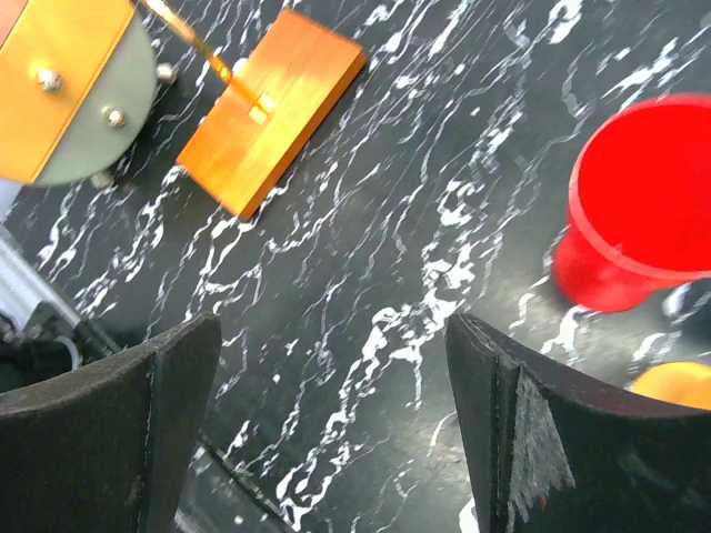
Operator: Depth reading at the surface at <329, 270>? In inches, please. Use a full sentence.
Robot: As far as I can tell, the surface at <329, 270> is 16.8 inches from the camera.
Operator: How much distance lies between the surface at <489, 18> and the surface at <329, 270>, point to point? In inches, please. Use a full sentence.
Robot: The distance of the surface at <489, 18> from the surface at <329, 270> is about 11.3 inches.
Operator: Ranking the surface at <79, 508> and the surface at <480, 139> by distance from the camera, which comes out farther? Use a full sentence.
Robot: Looking at the surface at <79, 508> and the surface at <480, 139>, the one further back is the surface at <480, 139>.
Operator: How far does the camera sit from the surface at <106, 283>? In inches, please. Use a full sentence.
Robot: The image puts the surface at <106, 283> at a depth of 20.9 inches.
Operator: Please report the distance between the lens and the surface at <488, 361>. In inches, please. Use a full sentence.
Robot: From the lens, the surface at <488, 361> is about 4.2 inches away.
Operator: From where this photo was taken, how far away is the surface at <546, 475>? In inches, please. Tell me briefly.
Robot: The surface at <546, 475> is at a depth of 3.0 inches.
